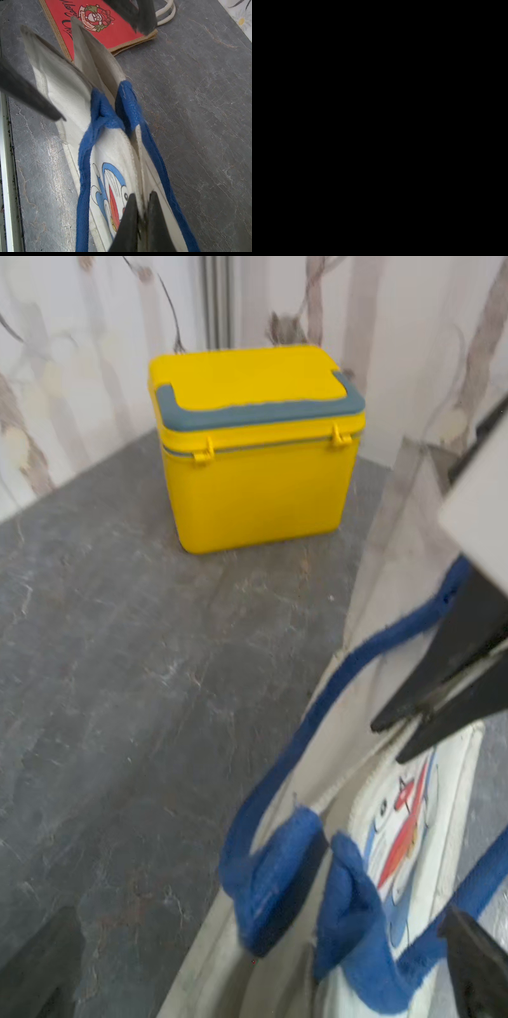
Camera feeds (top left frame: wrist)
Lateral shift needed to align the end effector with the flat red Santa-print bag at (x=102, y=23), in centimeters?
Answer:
left 11.2 cm
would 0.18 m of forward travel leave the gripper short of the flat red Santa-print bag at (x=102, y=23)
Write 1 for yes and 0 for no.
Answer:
1
